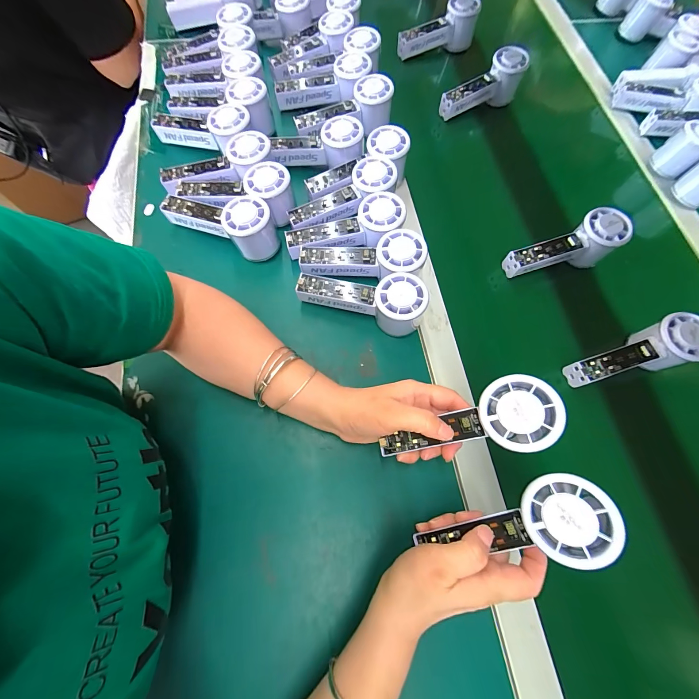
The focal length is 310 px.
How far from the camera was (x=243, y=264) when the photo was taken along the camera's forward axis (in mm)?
413

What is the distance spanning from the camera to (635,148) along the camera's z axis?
1.786 feet

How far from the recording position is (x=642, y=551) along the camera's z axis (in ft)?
2.40

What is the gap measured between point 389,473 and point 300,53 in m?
0.65

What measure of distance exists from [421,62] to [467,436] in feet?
2.36

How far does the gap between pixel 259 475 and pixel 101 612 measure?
16.4 centimetres

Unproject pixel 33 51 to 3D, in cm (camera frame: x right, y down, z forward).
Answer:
(-54.9, -51.8, 54.4)

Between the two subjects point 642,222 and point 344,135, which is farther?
point 642,222

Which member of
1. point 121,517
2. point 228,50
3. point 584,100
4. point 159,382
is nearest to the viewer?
point 121,517

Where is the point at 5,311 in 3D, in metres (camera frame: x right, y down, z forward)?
(-0.182, -0.020, 0.165)

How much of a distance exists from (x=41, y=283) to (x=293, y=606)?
0.32m

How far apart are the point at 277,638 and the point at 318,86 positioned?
0.70m

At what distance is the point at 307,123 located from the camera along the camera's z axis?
1.515 ft

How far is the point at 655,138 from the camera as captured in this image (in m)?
0.55

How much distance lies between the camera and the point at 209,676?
267 millimetres

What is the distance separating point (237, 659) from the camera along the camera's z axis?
0.896 ft

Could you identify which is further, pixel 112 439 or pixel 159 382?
pixel 159 382

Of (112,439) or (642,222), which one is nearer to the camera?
(112,439)

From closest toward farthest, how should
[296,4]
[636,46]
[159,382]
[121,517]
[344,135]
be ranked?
1. [121,517]
2. [159,382]
3. [344,135]
4. [296,4]
5. [636,46]

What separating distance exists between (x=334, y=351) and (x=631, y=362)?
1.135ft

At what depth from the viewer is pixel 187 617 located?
28.4cm

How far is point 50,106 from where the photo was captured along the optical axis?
610mm

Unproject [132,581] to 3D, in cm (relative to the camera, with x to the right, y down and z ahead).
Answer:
(-13.9, 14.8, 20.0)
